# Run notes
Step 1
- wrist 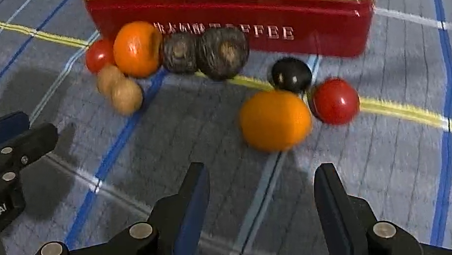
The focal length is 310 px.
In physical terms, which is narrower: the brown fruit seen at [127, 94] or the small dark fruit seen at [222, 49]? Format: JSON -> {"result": "brown fruit"}
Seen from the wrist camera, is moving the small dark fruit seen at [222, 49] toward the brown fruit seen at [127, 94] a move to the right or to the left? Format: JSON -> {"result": "left"}
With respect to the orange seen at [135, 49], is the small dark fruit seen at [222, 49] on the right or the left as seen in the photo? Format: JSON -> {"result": "right"}
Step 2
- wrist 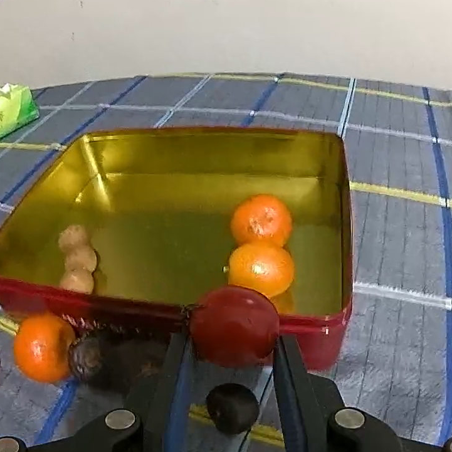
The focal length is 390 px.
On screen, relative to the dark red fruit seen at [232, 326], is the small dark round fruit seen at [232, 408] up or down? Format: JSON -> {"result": "down"}
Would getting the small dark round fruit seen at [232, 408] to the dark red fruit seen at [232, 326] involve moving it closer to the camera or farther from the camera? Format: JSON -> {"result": "closer"}
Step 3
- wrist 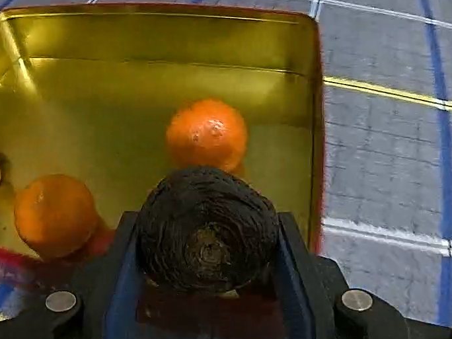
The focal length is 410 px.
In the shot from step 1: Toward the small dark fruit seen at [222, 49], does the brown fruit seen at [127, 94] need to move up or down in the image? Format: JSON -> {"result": "up"}
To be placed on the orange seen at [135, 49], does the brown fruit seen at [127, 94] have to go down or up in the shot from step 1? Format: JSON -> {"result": "up"}
